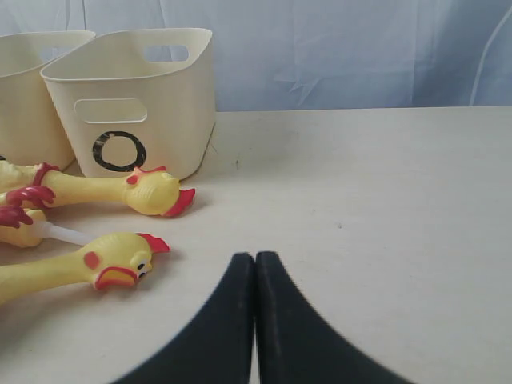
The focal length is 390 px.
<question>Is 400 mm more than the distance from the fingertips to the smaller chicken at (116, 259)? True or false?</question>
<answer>true</answer>
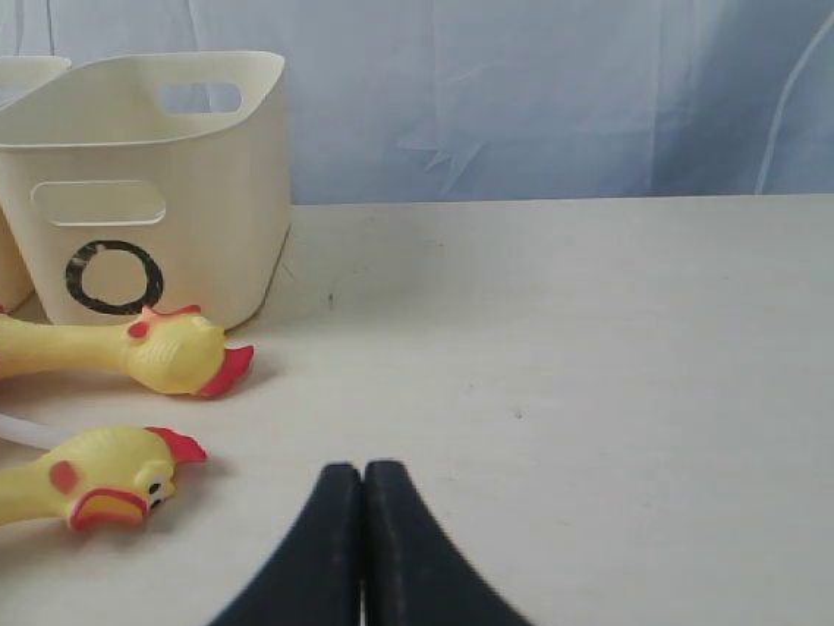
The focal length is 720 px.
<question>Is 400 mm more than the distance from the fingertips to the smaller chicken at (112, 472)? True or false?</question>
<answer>true</answer>
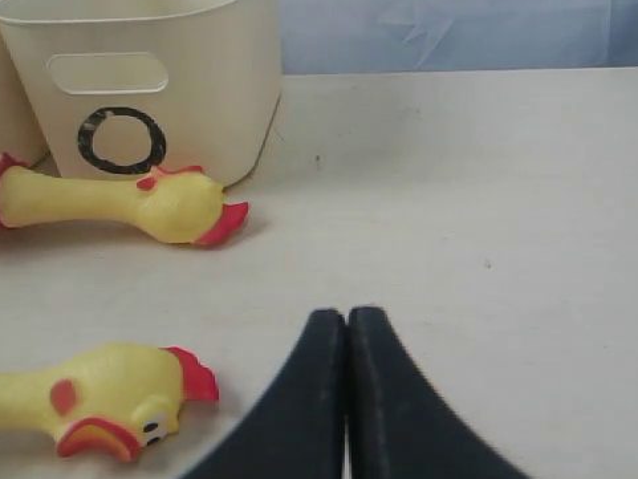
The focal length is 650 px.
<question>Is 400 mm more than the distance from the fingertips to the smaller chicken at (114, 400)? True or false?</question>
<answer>true</answer>
